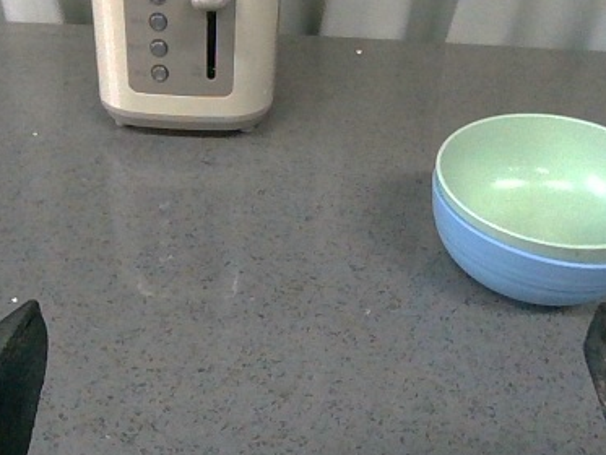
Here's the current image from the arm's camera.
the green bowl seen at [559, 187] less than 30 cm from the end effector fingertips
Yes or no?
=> No
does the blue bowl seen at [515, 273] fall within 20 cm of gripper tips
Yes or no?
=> No
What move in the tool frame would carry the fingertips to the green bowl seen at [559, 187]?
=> Right: 20.1 cm, down: 14.8 cm, forward: 30.1 cm
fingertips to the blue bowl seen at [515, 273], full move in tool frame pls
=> Right: 13.6 cm, down: 14.6 cm, forward: 20.4 cm
